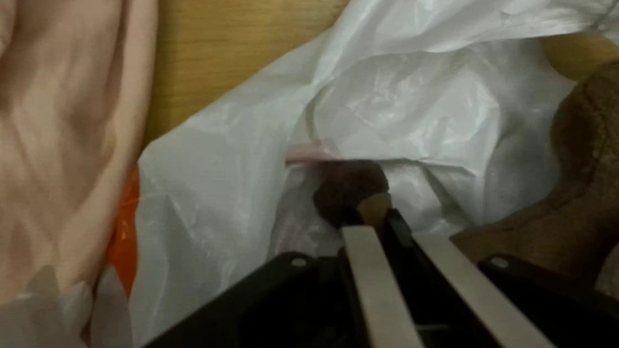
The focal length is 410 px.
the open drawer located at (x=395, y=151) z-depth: not found
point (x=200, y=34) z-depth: 7.2 inches
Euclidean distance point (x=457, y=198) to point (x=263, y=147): 3.6 inches
